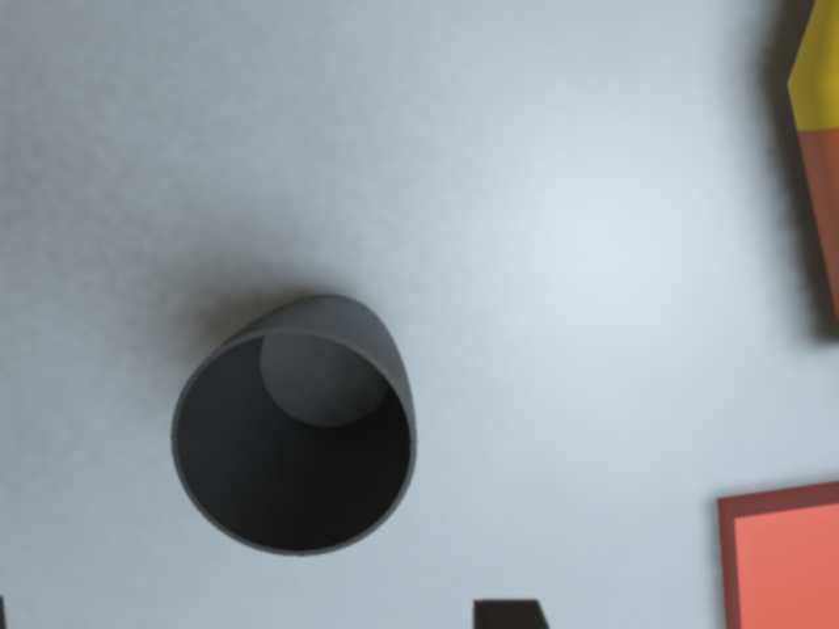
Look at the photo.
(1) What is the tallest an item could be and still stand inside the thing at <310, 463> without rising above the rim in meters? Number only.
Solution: 0.066
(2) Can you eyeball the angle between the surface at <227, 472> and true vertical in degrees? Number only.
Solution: 4
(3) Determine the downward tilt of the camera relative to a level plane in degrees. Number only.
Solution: 77
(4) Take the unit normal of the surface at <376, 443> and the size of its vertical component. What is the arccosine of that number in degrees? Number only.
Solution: 83
